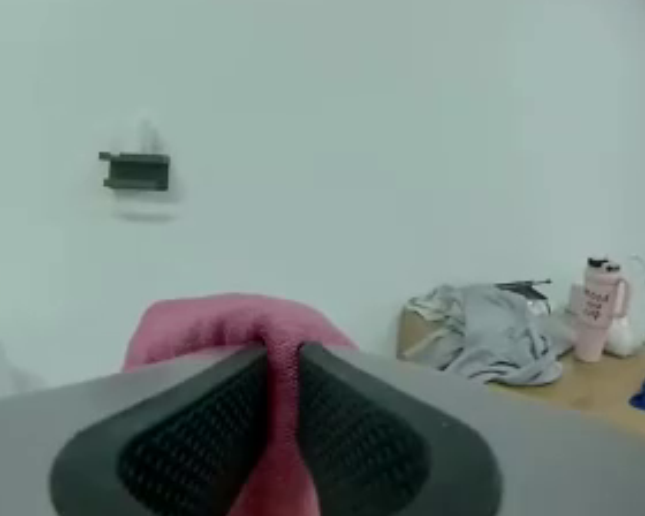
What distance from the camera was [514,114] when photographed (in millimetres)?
997

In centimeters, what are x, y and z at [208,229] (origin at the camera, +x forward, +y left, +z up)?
(87.3, 29.6, 6.9)

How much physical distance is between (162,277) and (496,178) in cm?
103.1

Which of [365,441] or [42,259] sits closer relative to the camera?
[365,441]

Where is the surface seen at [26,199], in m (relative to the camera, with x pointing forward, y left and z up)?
(0.732, 0.788, 0.123)

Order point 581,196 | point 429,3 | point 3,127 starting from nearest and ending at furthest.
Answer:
point 3,127, point 429,3, point 581,196

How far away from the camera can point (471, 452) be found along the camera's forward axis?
62 mm

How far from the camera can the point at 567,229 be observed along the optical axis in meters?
1.152

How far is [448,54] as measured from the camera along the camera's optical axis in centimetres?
90.2

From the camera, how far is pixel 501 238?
108.5cm

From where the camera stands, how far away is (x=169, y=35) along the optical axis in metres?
0.719

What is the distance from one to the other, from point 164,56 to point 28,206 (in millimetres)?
552

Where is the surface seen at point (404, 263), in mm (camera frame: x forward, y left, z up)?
(1026, -239, -20)

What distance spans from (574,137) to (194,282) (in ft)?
4.451

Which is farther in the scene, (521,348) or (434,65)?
(434,65)

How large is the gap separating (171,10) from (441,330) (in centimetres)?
107.7

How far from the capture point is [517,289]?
107.7 centimetres

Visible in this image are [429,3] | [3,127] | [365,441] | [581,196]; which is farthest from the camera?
[581,196]

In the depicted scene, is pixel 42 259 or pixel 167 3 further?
pixel 42 259

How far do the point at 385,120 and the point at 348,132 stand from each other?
114 mm

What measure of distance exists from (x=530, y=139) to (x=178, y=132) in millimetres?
1097

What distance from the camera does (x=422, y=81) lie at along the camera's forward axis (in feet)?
2.968

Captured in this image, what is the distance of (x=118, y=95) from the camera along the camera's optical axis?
2.391 feet
